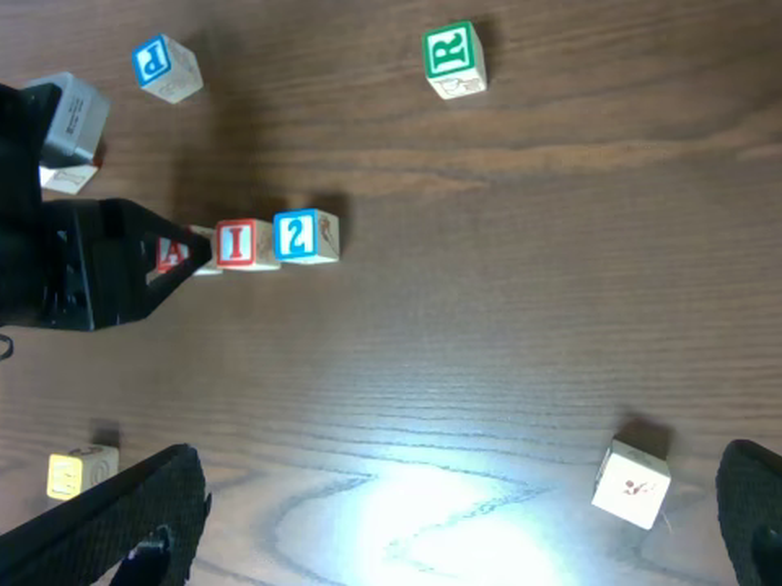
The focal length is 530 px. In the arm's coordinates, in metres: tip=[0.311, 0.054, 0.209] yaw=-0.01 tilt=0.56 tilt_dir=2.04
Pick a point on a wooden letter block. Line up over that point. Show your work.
Wooden letter block: at (307, 244)
Going straight down, the gripper lands at: (560, 376)
Offset right in the image ≈ -0.149 m
Offset up in the image ≈ 0.078 m
Image right, in the arm's axes = (cos(yaw), sin(yaw)) = (cos(-0.01), sin(-0.01)) = (1.000, -0.010)
Image up, in the arm's axes = (-sin(yaw), cos(yaw)) = (0.010, 1.000)
Move = offset right × image right + offset up × image up = -0.149 × (1.000, -0.010) + 0.078 × (0.010, 1.000) = (-0.148, 0.079) m
New position = tip + move = (0.311, 0.054) + (-0.148, 0.079) = (0.163, 0.133) m
Distance to move = √((-0.148)² + 0.079²) = 0.168 m
Lined up before the move (within 0.02 m)? 0.168 ≥ 0.02, so no
